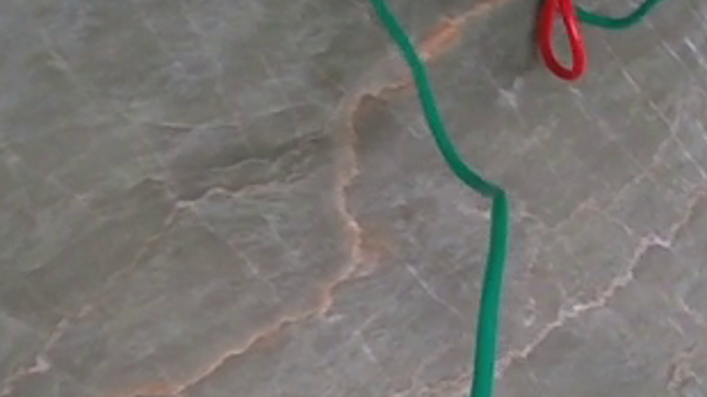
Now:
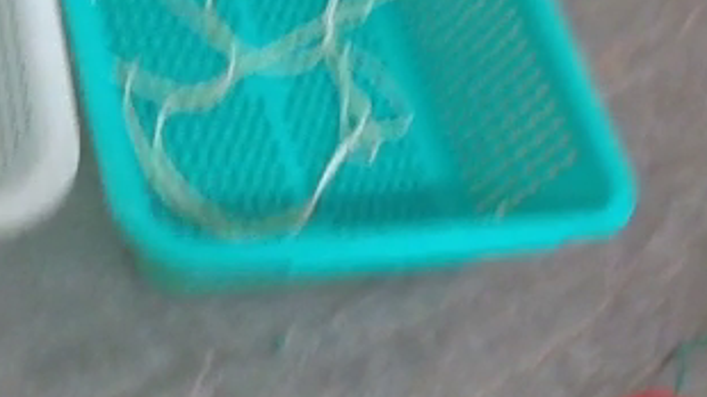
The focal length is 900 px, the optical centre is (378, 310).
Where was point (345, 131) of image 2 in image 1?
out of view
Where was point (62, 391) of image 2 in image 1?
out of view
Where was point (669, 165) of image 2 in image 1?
out of view
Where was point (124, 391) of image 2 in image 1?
out of view
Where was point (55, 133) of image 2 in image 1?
out of view
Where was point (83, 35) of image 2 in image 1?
out of view
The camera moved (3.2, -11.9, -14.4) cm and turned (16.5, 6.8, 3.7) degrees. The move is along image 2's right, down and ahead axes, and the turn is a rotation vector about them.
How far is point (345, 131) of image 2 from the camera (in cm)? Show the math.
In image 1: out of view, so can't triangulate
Depth by eye ~ 52.2 cm
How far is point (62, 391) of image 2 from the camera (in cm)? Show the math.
In image 1: out of view, so can't triangulate
Depth by eye ~ 39.6 cm
